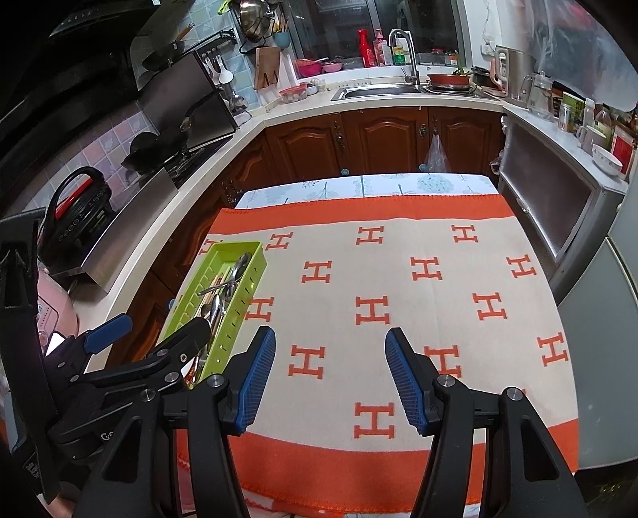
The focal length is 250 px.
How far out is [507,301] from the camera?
11.44 inches

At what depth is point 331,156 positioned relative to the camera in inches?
40.82

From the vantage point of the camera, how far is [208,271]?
0.43 metres

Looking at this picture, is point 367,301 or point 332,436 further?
point 367,301

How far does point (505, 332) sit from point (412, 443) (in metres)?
0.19

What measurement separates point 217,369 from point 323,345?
15.8 cm

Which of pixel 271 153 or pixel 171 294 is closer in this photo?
pixel 171 294

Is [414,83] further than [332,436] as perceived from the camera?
Yes

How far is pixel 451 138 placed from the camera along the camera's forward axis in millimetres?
864

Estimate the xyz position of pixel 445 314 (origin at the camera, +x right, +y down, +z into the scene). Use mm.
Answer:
(158, 56, 305)

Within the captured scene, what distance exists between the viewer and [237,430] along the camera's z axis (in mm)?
63

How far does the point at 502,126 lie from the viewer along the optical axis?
0.74m

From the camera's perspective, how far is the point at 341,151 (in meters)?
1.01

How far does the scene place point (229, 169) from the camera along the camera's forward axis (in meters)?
0.74

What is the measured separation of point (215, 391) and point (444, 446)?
2.96 inches

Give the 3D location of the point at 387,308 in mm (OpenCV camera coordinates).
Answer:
(80, 48, 333)

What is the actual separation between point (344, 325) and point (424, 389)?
0.838ft

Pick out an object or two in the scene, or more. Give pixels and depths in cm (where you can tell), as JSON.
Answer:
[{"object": "bowl", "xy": [605, 157]}, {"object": "green utensil tray", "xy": [255, 263], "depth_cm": 39.9}]
